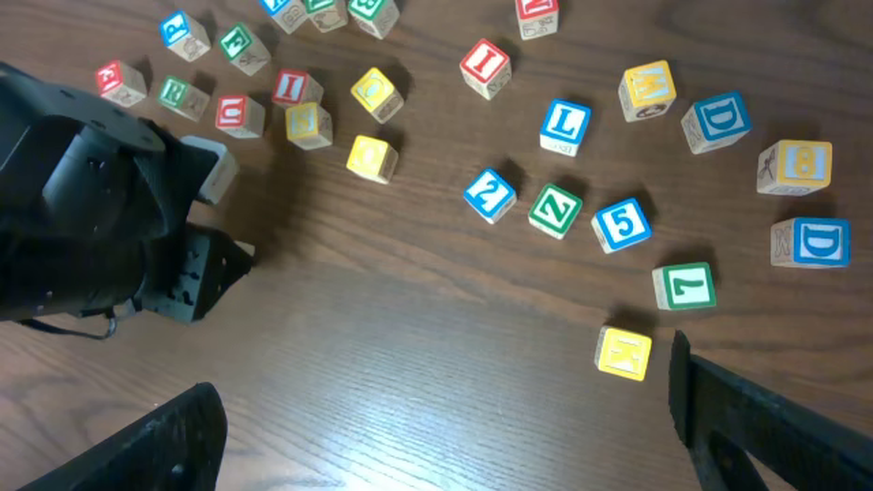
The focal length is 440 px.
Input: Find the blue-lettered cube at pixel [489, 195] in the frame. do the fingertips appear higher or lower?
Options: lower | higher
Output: lower
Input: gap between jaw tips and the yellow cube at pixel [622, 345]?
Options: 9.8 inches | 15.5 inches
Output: 9.8 inches
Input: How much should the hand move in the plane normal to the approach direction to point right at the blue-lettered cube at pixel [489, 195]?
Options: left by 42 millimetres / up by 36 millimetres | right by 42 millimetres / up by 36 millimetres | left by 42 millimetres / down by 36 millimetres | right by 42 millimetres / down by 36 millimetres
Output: right by 42 millimetres / down by 36 millimetres
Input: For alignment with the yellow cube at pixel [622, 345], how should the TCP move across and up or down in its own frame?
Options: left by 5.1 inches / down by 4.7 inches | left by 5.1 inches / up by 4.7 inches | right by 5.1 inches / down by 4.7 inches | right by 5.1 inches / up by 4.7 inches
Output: right by 5.1 inches / down by 4.7 inches
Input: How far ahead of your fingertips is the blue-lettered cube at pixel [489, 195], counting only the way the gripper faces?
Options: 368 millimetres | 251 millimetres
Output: 251 millimetres
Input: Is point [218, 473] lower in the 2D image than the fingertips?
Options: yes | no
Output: yes
